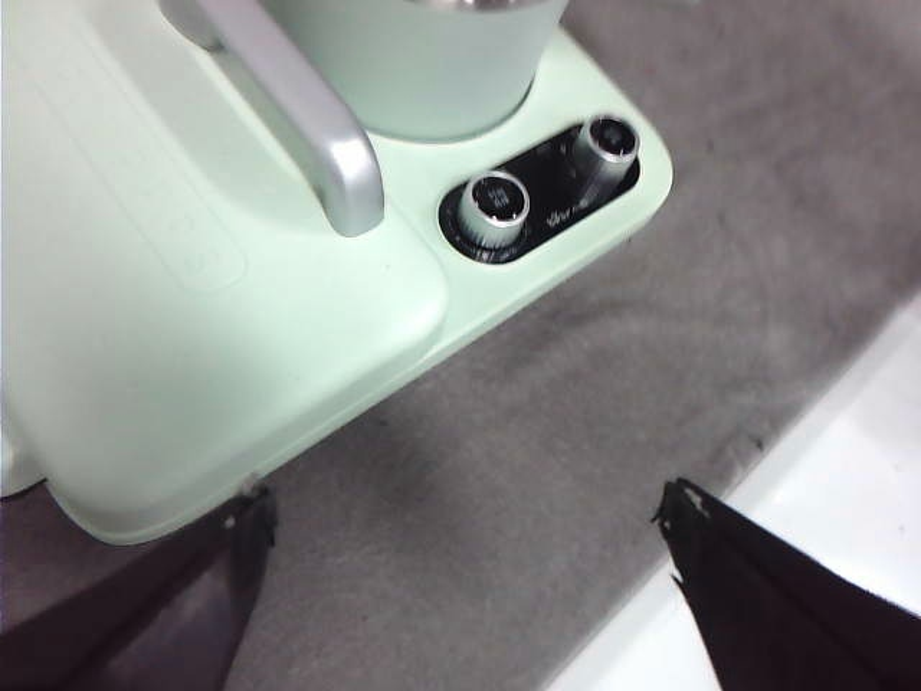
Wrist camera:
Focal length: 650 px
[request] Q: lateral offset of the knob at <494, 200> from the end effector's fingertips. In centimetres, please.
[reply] 1.0 centimeters right.
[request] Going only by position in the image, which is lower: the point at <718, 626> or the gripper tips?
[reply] The point at <718, 626>.
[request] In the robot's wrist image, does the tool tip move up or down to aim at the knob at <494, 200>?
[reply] Up.
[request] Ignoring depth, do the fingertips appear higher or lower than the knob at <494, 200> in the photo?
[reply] Lower.
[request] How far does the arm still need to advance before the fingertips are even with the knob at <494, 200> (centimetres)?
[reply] 21.5 centimeters.
